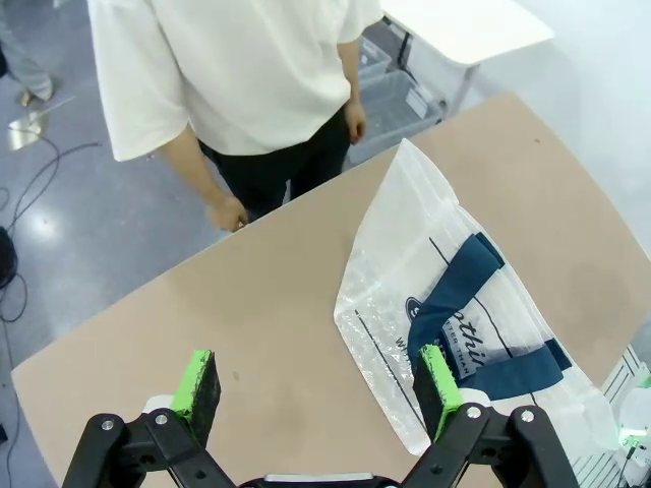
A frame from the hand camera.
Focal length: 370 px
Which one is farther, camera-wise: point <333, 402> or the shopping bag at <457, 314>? point <333, 402>
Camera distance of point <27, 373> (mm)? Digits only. 445
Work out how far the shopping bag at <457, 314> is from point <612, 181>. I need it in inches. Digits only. 55.7
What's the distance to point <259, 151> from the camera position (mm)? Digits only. 633
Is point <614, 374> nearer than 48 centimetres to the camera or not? no
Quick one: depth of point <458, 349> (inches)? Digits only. 14.1
